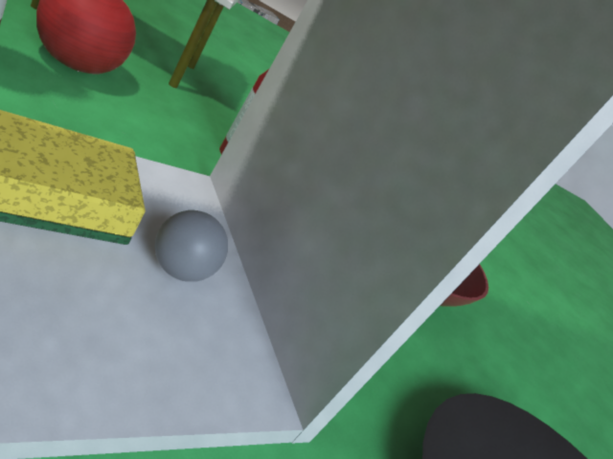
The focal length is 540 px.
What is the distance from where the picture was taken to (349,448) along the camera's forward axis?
31.3cm

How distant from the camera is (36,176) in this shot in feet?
0.931

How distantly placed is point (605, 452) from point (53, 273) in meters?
0.471

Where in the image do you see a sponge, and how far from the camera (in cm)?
(35,175), 28.4 cm

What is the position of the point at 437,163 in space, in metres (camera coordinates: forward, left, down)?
(0.248, -0.060, -0.030)

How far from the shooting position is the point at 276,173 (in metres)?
0.359

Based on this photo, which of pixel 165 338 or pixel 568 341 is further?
pixel 568 341

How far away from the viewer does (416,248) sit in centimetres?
24.9

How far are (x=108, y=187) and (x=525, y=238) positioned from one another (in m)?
0.710

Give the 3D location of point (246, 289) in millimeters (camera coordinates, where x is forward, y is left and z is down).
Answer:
(354, 40, 40)

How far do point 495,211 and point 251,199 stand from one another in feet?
0.653

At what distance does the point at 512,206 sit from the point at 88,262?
0.727ft

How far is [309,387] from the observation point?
290mm

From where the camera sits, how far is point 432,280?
0.779 ft

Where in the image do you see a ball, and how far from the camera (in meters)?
(191,246), 0.300 meters

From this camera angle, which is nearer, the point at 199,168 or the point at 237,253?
the point at 237,253

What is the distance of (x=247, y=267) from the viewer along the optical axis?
14.41 inches

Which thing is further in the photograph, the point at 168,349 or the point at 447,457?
the point at 447,457

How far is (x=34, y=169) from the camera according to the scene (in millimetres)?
287
